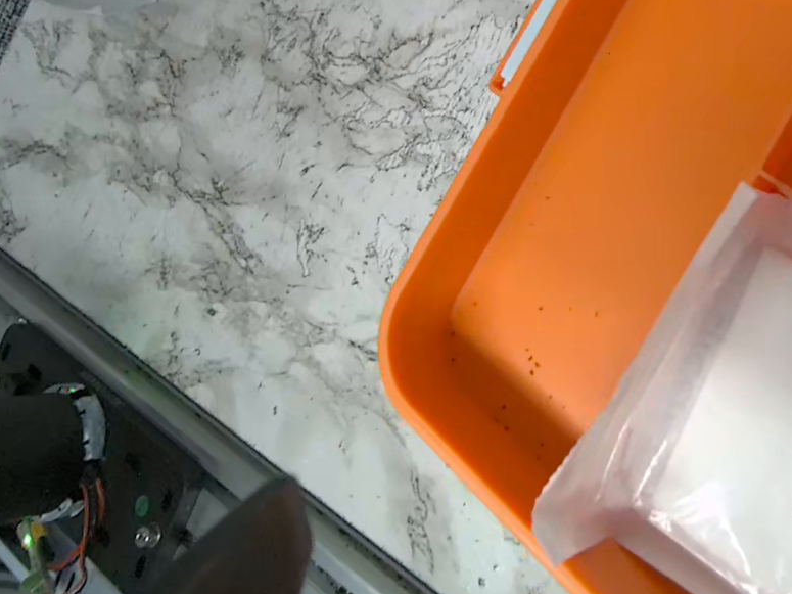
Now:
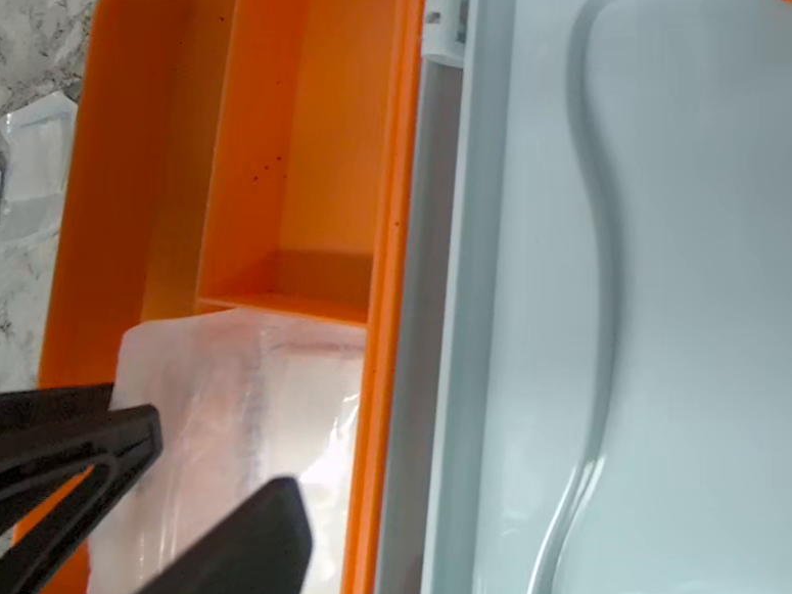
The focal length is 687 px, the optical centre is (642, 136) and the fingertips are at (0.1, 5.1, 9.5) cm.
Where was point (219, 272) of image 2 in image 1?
[782, 148]
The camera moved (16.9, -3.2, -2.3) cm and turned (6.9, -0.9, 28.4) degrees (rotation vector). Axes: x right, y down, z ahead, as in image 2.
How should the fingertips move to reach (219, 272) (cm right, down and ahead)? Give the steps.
Match in image 1: (782, 148)
Lens distortion: small
Without the rotation = (782, 148) rotated by (-6.9, 0.9, -28.4) degrees = (802, 157)
Parallax in x = 802 − 219 = 583 px
Pixels from centre = 802 − 642 = 160 px
Depth = (focal length × move right − pixels from centre × move ahead) / parallax = (687 × 16.9 − 160 × (-2.3)) / 583 = (11610.3 − (-368)) / 583 = 11978.3 / 583 = 20.5 cm
Right of the camera ≈ -12.6 cm
Down from the camera ≈ 3.8 cm
Offset = (right, down, depth) − fingertips = (-12.6, 3.8, 20.5) − (0.1, 5.1, 9.5) = (-12.7, -1.3, 11.0) cm
Between the fingers? no
